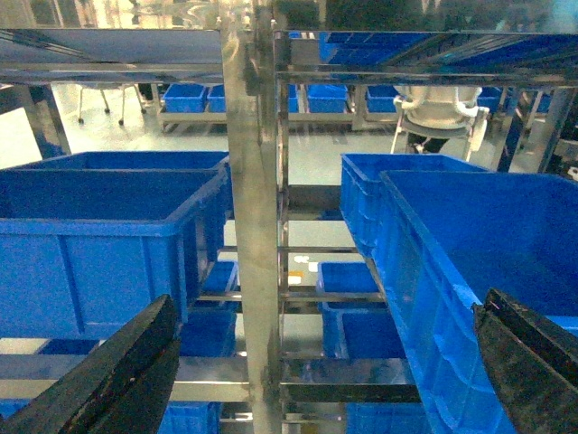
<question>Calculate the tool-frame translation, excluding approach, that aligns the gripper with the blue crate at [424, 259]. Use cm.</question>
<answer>It's 13.4 cm right and 16.8 cm down.</answer>
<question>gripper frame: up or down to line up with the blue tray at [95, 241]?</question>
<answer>Shift down.</answer>
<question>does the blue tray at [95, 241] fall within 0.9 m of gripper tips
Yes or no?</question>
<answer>yes</answer>
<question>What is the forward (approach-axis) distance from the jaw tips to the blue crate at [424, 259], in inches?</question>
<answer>Approx. 9.9 in.</answer>
